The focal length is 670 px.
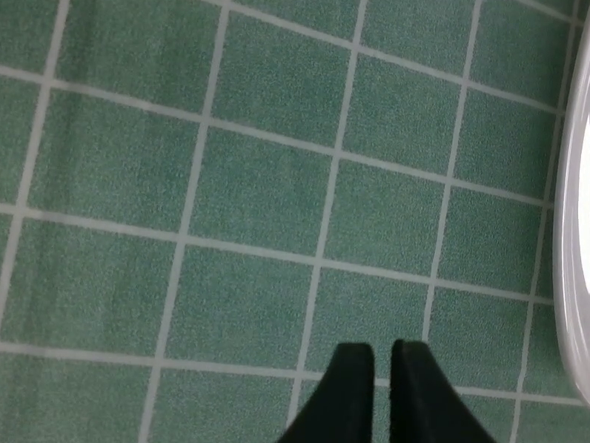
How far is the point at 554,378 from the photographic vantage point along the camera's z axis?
0.275 meters

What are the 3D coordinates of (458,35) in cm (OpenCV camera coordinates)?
(6.4, -7.4, 25.9)

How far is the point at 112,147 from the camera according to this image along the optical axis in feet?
0.709

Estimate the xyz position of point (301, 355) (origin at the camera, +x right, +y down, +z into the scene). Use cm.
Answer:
(0.2, 4.7, 23.7)

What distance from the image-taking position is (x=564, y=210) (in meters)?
0.251

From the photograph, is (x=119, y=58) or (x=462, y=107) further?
(x=462, y=107)

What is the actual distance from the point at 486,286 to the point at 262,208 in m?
0.098

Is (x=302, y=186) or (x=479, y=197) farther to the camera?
(x=479, y=197)

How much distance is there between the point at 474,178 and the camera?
10.31 inches

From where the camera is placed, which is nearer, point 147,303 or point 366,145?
point 147,303

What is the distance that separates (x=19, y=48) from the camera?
20.8cm

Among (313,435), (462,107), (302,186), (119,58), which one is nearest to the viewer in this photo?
(313,435)

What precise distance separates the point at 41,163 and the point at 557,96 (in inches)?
7.95

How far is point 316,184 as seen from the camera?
0.239 meters

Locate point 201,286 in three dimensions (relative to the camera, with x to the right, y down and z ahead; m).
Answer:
(-0.031, 0.021, 0.226)

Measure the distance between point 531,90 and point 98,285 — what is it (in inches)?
7.25

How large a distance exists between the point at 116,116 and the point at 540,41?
17.4 cm

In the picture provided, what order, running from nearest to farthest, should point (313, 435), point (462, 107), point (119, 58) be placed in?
point (313, 435) < point (119, 58) < point (462, 107)

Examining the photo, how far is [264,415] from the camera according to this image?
23.3 centimetres

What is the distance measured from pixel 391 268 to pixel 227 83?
9.0 centimetres

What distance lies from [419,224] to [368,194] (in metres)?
0.025

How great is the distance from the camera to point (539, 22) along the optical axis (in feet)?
0.895

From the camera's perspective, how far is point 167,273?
222 mm
